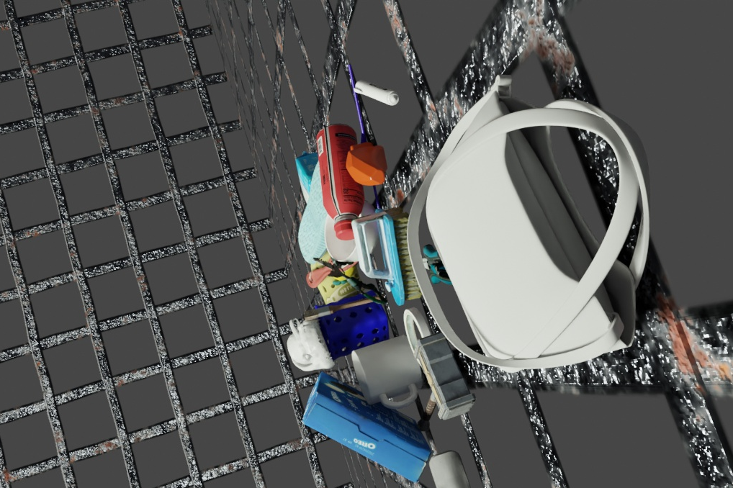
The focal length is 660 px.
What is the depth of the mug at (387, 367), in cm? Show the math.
Edge pixels: (378, 342), (400, 407)
Actual span across the view ≈ 11.0 cm
Span in the image = √((400 - 378)² + (407 - 342)²) = 69 px
Depth = focal length × actual span / span in the image = 660 × 11.0 / 69 = 105.2 cm
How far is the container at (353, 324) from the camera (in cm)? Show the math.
Edge pixels: (322, 334), (385, 309)
Actual span across the view ≈ 12.6 cm
Span in the image = √((385 - 322)² + (334 - 309)²) = 68 px
Depth = focal length × actual span / span in the image = 660 × 12.6 / 68 = 122.3 cm
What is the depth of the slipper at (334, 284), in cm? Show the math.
Edge pixels: (305, 277), (359, 277)
Actual span across the view ≈ 10.6 cm
Span in the image = 359 - 305 = 54 px
Depth = focal length × actual span / span in the image = 660 × 10.6 / 54 = 129.6 cm
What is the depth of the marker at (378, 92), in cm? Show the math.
Edge pixels: (354, 86), (399, 100)
Actual span across the view ≈ 5.9 cm
Span in the image = √((399 - 354)² + (100 - 86)²) = 47 px
Depth = focal length × actual span / span in the image = 660 × 5.9 / 47 = 82.9 cm
